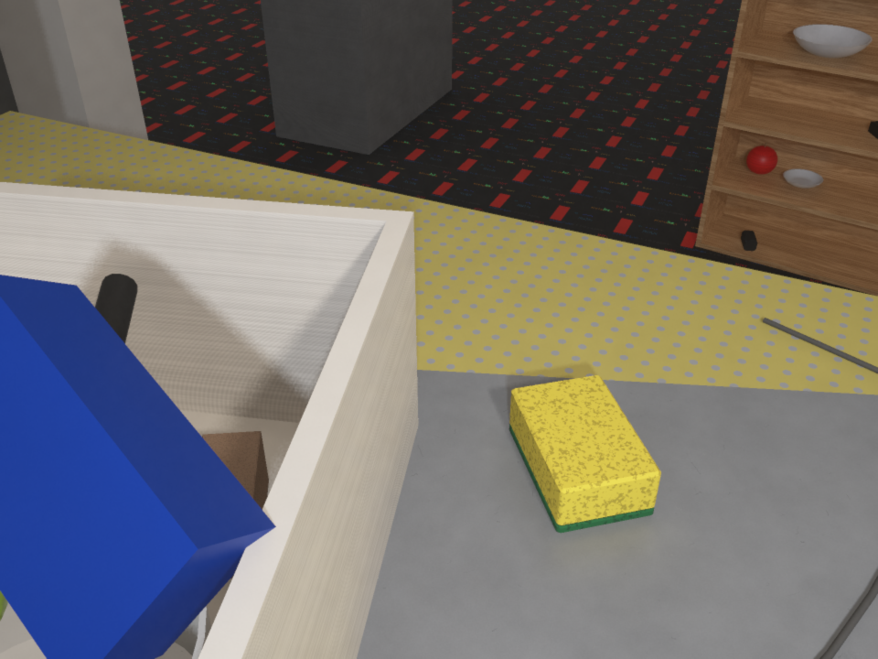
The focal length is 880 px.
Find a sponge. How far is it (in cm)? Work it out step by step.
Pixel: (583, 454)
Edges: (553, 382), (617, 520)
Apparent size = √((617 − 553)² + (520 − 382)²) = 152 px
Real size ≈ 10.3 cm
Depth = focal length × real size ÷ apparent size = 880 × 10.3 ÷ 152 = 59.6 cm
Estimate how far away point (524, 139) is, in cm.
256.6
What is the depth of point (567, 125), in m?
2.648
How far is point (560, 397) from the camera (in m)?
0.592
